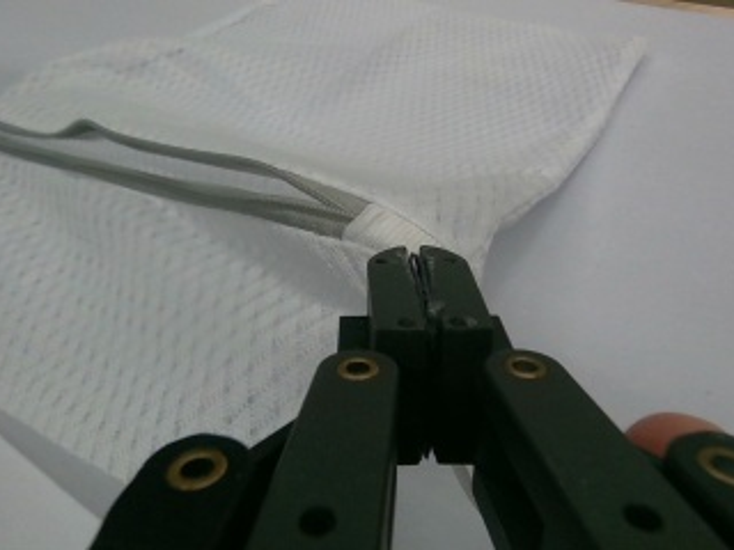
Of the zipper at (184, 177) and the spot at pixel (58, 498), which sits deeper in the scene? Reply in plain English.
Looking at the zipper at (184, 177) and the spot at pixel (58, 498), the one further back is the zipper at (184, 177).

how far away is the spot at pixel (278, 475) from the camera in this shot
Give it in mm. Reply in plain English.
The depth of the spot at pixel (278, 475) is 55 millimeters.

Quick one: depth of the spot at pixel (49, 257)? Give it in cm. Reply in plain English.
From the viewpoint of this photo, the spot at pixel (49, 257) is 21.0 centimeters away.

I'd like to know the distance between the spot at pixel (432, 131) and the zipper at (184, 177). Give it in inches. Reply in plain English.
Taking depth into account, the spot at pixel (432, 131) and the zipper at (184, 177) are 4.9 inches apart.

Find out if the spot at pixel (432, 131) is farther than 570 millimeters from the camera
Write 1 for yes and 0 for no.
0

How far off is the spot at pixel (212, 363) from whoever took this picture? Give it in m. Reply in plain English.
Measured from the camera, the spot at pixel (212, 363) is 0.165 meters away.

